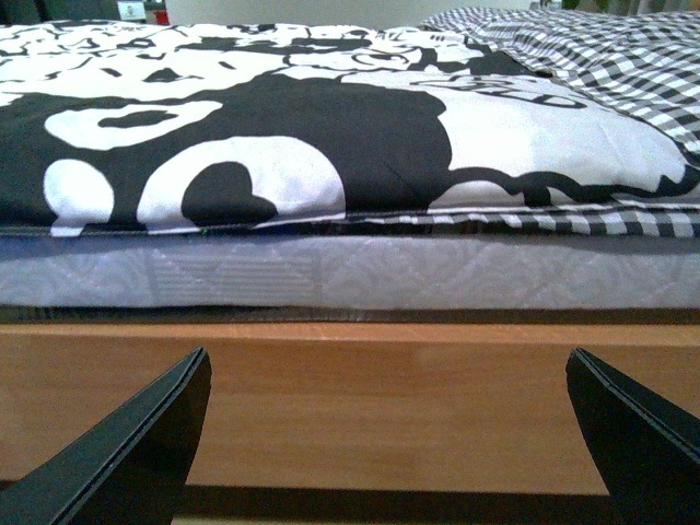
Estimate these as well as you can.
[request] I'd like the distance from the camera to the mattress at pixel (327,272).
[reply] It's about 255 millimeters away.
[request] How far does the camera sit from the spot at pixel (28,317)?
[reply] 265 millimeters from the camera.
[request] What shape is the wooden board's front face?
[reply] a long rectangle
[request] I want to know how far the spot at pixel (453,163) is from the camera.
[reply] About 243 millimeters from the camera.
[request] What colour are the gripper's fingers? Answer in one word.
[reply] black
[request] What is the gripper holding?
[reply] nothing
